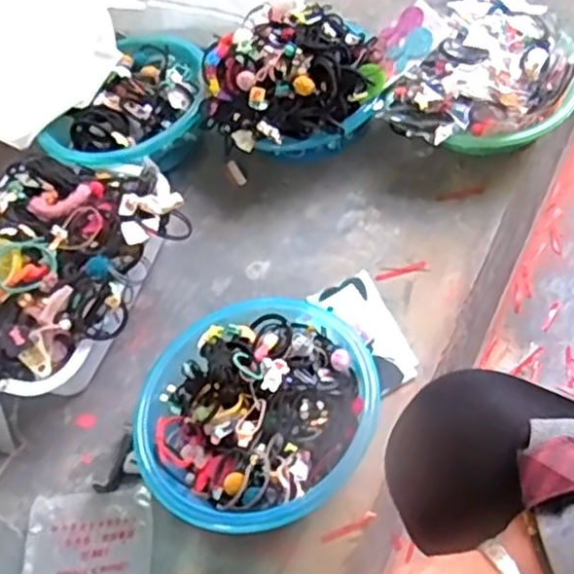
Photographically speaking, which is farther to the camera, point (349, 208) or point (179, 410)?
point (349, 208)

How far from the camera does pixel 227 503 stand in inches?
26.29

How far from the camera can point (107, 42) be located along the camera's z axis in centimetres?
97.2

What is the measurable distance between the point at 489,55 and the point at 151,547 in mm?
634

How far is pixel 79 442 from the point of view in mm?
793

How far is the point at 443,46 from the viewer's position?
84.7 cm

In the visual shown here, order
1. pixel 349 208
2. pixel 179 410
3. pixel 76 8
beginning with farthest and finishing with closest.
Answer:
pixel 76 8 > pixel 349 208 > pixel 179 410

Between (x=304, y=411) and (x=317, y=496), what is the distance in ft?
0.27

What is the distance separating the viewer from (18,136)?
94.7 centimetres

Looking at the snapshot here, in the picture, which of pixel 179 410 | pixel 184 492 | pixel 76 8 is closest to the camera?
pixel 184 492

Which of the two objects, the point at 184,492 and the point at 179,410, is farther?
the point at 179,410

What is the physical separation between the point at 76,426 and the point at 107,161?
0.31 meters

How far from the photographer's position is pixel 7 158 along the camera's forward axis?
1.04 meters

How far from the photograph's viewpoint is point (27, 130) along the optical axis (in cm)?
94.7

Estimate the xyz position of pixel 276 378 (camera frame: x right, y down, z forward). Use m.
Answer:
(-0.006, 0.086, 0.692)

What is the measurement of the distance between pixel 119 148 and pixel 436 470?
2.005 ft

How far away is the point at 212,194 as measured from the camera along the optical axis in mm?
944

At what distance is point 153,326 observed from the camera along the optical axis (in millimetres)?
863

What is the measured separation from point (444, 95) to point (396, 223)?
0.16 meters

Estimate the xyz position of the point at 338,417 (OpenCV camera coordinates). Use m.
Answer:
(0.051, 0.122, 0.675)

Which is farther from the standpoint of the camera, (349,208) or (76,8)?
(76,8)

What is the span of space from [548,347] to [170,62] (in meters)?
0.63

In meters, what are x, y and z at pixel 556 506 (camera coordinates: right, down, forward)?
(0.140, 0.115, 0.357)
